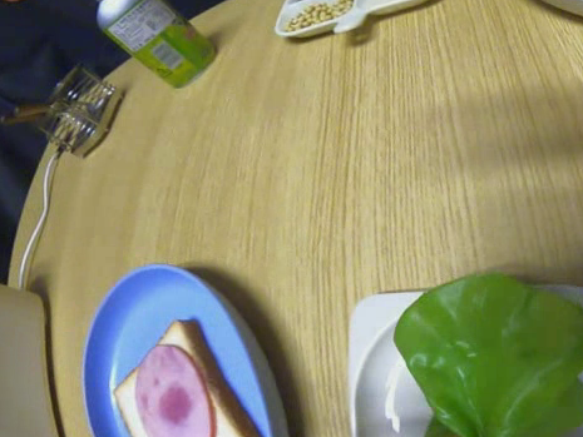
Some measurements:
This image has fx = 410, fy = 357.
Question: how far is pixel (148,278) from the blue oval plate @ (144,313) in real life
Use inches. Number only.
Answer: 1.4

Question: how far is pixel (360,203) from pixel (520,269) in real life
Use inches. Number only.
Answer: 3.9

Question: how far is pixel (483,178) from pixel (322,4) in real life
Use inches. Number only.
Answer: 10.8

